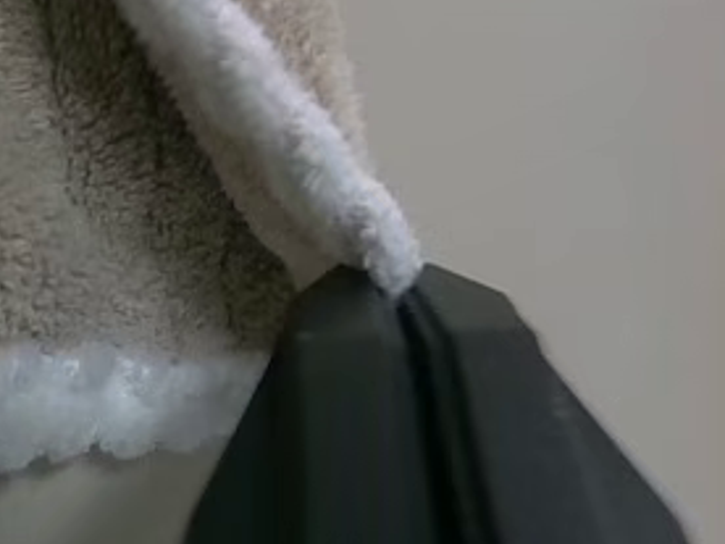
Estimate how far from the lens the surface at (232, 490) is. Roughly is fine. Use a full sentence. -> Relative to the camera, the surface at (232, 490) sits at a depth of 0.07 m.
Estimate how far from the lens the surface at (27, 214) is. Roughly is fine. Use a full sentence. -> Relative to the camera, the surface at (27, 214) sits at a depth of 0.09 m.
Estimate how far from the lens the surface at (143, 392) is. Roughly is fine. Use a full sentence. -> Relative to the camera, the surface at (143, 392) sits at a depth of 0.10 m.
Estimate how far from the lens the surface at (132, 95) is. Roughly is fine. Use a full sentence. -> Relative to the camera, the surface at (132, 95) sits at a depth of 0.09 m.
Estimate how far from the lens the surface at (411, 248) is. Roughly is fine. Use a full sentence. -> Relative to the camera, the surface at (411, 248) sits at a depth of 0.09 m.
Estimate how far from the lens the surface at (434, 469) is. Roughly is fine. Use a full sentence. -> Relative to the camera, the surface at (434, 469) sits at a depth of 0.07 m.
